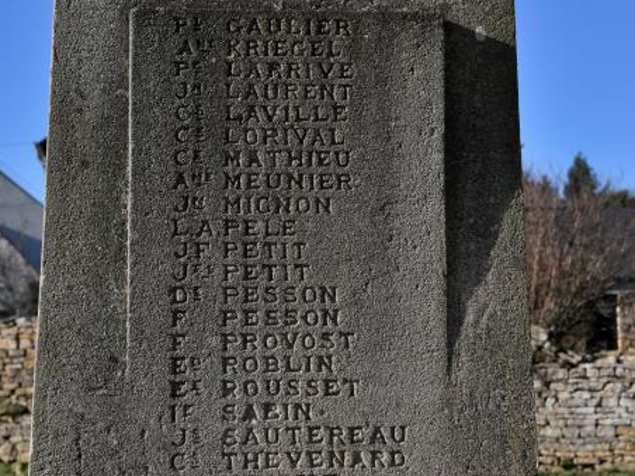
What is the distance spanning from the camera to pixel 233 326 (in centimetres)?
449

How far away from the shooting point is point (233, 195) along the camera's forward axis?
4504 millimetres

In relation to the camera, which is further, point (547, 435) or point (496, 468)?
point (547, 435)

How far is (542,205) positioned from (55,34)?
2778 cm

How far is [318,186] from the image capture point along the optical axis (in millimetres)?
4531

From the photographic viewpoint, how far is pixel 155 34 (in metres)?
4.52

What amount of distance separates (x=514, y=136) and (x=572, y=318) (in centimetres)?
2674

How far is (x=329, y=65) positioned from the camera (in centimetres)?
462

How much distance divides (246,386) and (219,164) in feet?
2.38

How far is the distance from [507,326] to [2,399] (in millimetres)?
17823

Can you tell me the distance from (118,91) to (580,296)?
27.4 metres

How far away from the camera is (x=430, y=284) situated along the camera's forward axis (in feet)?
14.8

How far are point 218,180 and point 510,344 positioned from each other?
1.09 metres

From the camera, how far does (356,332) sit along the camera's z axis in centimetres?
448

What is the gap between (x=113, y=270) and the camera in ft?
14.5

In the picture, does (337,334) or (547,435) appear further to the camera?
(547,435)

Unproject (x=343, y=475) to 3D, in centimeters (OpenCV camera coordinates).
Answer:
(8, 76, 444)

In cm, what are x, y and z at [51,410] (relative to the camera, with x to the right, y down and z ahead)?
(-84, 54, 436)

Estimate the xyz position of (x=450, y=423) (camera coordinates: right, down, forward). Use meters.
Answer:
(0.43, 0.60, 4.48)

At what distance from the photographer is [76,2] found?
14.8 ft

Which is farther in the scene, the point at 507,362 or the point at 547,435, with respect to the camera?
the point at 547,435
